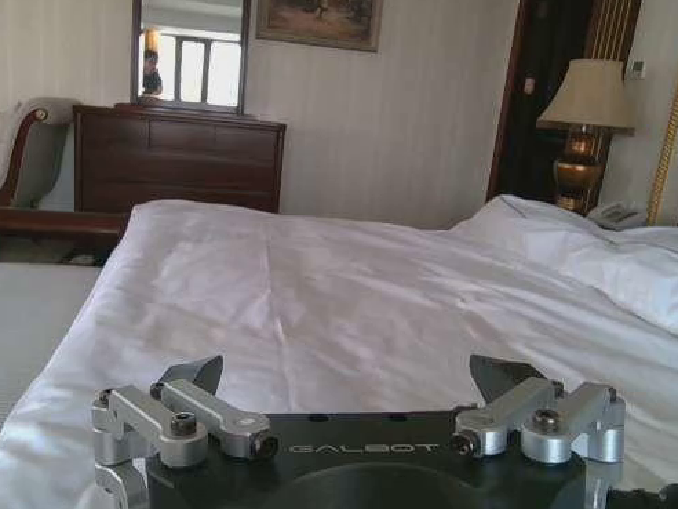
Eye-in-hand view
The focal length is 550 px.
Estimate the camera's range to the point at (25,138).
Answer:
2598 millimetres
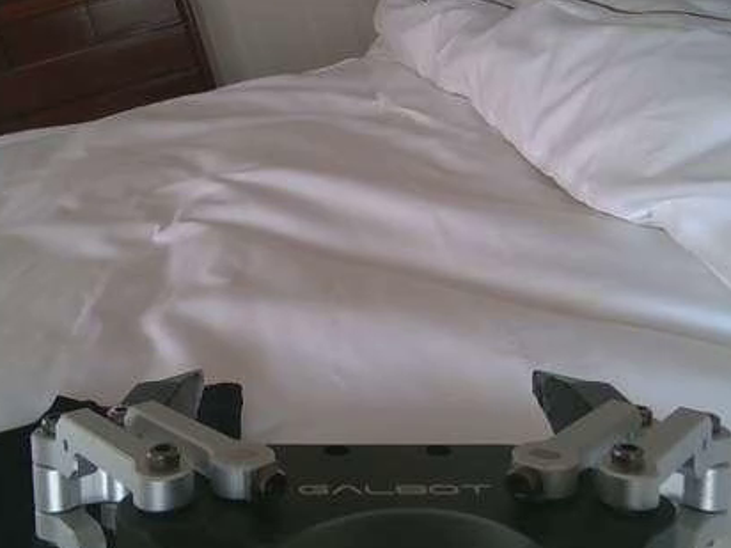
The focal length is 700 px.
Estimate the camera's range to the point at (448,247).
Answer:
540 millimetres
